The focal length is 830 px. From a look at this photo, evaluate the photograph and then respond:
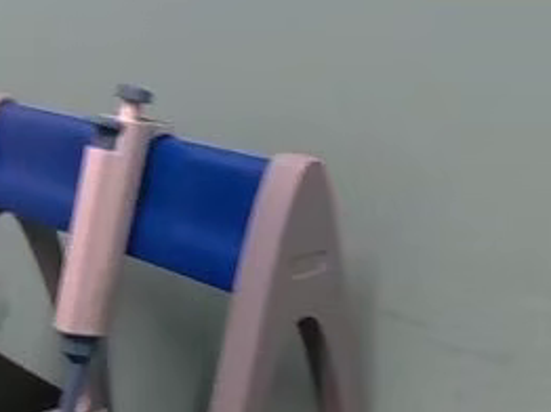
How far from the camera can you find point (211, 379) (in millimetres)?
609

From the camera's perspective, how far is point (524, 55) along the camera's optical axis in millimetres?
408

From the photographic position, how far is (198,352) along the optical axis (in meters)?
0.616

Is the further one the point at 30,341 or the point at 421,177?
the point at 30,341

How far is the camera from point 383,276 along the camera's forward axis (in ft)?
1.589

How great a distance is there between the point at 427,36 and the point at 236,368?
0.655 ft

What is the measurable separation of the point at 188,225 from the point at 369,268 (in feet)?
0.379

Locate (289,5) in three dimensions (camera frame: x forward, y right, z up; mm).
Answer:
(512, 9, 118)

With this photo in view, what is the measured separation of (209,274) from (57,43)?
1.116 feet

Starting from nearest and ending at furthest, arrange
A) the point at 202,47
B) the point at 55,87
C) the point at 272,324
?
the point at 272,324
the point at 202,47
the point at 55,87

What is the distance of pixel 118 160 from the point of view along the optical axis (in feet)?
1.479

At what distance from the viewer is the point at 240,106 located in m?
0.552

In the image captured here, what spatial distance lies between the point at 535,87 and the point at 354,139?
11.7 centimetres

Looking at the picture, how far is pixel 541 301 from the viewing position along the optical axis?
0.413 metres

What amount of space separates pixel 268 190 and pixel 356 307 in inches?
5.22

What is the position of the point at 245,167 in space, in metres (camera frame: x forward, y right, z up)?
(0.424, -0.015, 0.019)

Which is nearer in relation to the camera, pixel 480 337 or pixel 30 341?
pixel 480 337

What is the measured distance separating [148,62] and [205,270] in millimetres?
233

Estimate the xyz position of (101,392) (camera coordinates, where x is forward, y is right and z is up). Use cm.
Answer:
(70.1, -14.8, -15.9)

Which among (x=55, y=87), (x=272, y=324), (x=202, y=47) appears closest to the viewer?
(x=272, y=324)

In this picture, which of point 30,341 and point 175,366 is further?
point 30,341

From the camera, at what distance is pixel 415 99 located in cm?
45.6

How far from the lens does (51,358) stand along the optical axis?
772mm
